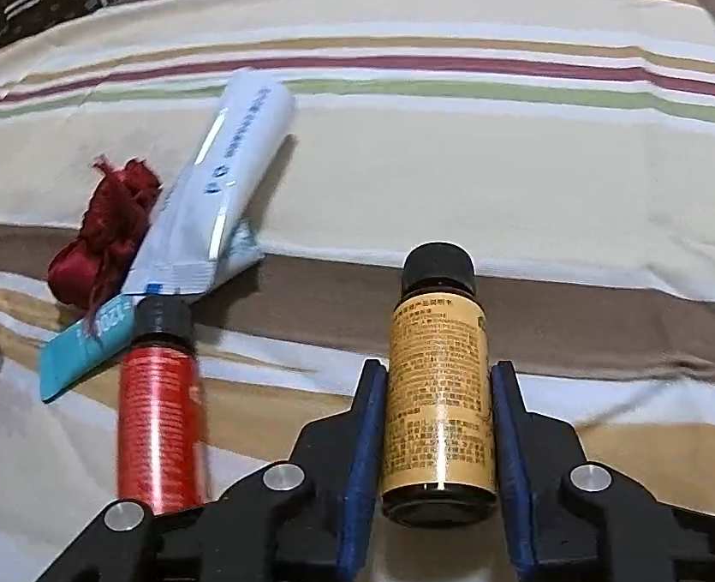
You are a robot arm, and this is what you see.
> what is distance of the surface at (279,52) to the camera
25.7 cm
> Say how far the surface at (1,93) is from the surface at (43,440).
33.6 cm
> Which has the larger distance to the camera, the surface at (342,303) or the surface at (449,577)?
the surface at (342,303)
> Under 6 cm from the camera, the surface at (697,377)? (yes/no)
no
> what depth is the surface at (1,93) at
33.7 cm
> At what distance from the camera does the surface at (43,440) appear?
14.7 cm
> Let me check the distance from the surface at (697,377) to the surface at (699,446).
1.9 cm
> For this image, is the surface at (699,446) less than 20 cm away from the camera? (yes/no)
yes
